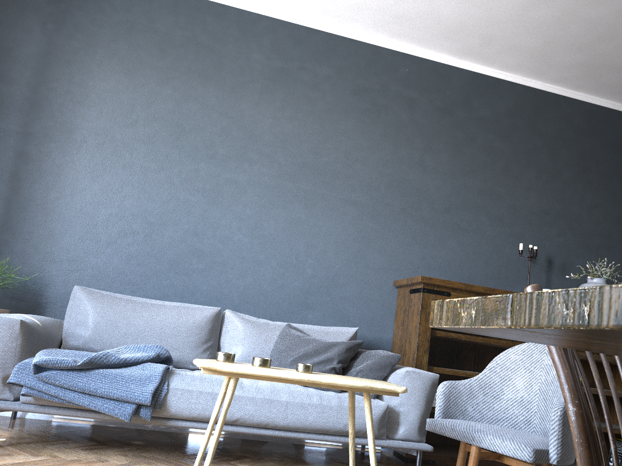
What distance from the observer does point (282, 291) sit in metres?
3.67

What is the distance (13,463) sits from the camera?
225cm

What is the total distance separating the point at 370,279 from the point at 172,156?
161 centimetres

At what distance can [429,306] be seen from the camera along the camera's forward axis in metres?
3.45

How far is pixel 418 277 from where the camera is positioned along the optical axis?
3.45m

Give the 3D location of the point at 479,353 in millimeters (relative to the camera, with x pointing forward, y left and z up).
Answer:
(3902, -1221, -811)

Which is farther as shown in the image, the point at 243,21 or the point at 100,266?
the point at 243,21

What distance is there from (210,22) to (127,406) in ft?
8.88

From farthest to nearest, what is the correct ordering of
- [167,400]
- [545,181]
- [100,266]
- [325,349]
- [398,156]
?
[545,181] > [398,156] > [100,266] > [325,349] > [167,400]

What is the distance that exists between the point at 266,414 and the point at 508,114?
3113 millimetres

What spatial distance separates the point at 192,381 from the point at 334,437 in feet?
2.46

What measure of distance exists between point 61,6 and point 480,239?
11.1 feet

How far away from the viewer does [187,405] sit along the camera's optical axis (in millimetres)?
2500

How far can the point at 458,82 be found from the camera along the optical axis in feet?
13.9

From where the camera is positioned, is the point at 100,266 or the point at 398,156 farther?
the point at 398,156

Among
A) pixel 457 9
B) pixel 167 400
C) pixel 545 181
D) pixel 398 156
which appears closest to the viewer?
pixel 167 400

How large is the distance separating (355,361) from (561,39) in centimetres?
273

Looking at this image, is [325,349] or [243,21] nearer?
[325,349]

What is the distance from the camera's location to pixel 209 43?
380 cm

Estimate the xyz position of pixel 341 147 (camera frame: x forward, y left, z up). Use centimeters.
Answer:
(393, -22, 69)

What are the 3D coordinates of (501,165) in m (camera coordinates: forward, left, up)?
(4.23, -1.50, 0.60)

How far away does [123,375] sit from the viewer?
2.49 metres

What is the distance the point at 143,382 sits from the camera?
248 centimetres
